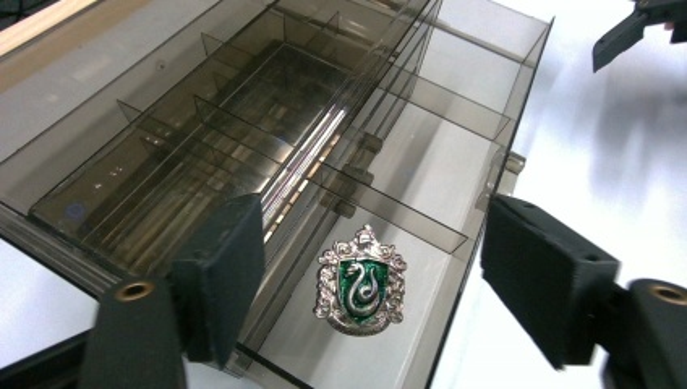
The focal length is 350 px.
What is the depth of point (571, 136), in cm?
29.3
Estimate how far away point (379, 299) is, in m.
0.128
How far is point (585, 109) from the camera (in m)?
0.310
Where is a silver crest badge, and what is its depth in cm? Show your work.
Position in the image: (362, 284)
Endpoints: (318, 277), (404, 283)
Apparent span = √((404 − 318)² + (283 − 277)²) = 86 px
Real span ≈ 3.2 cm
Distance = focal length × real span ÷ apparent span = 350 × 3.2 ÷ 86 = 13.0 cm
